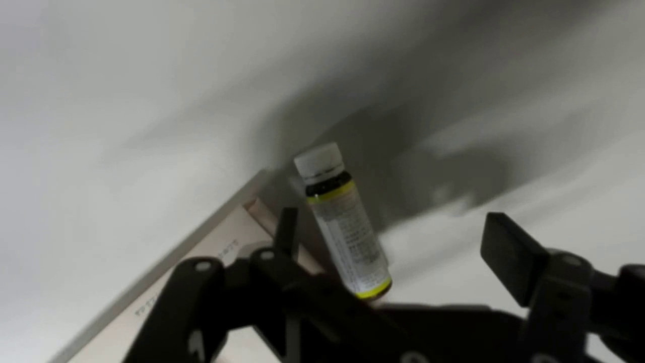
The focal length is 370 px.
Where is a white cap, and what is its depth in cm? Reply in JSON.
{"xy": [319, 162], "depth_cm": 16.5}
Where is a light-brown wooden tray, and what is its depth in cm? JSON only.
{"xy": [149, 290], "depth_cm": 20.0}
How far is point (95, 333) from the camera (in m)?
0.21
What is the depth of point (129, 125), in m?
0.18
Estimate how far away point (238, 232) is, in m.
0.20
